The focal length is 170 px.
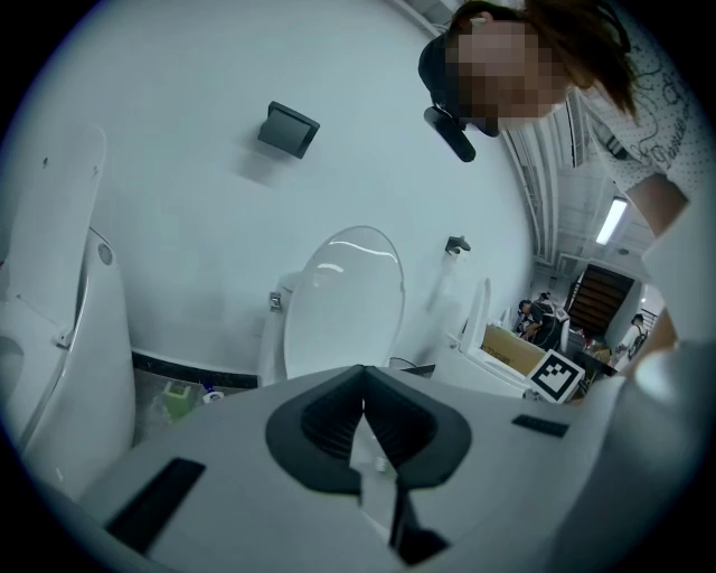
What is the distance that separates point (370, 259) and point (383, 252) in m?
0.048

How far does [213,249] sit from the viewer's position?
454 mm

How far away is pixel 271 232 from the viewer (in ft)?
1.750

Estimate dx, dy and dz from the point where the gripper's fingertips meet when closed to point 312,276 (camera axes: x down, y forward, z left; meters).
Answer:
(-0.075, 0.261, 0.111)

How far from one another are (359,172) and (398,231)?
326 millimetres

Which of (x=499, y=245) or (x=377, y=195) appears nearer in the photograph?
(x=377, y=195)

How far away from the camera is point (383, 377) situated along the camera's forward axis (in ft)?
0.296

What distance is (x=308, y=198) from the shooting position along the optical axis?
558 millimetres

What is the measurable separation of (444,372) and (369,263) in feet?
3.263

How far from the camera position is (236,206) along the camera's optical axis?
17.85 inches

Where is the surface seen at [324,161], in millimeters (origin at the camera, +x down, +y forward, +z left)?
(-466, 540, 126)

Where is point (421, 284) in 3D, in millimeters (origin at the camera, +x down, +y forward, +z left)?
(-10, 992, -380)

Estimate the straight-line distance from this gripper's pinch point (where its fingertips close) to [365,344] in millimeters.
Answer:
380

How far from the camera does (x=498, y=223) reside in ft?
4.422

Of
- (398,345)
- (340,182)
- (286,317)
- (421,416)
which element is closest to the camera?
(421,416)

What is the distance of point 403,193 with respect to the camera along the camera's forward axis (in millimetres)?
739

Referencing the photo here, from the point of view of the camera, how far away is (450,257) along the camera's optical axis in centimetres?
106.4

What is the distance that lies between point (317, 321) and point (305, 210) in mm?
410

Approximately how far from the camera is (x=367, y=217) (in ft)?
2.266

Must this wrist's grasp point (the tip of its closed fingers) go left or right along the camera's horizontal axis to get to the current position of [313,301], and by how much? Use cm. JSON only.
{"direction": "left", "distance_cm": 11.2}

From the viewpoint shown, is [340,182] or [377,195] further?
[377,195]

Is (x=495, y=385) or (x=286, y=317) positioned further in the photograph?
(x=495, y=385)

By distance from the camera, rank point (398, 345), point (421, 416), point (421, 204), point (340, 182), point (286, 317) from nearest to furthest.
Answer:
point (421, 416) → point (286, 317) → point (340, 182) → point (421, 204) → point (398, 345)

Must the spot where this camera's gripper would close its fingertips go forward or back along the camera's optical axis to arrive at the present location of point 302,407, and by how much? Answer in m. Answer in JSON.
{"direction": "back", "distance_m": 0.049}

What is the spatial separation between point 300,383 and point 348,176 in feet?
2.333

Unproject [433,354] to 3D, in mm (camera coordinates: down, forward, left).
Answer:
(598, 1360, -658)

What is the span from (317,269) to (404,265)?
2.011ft
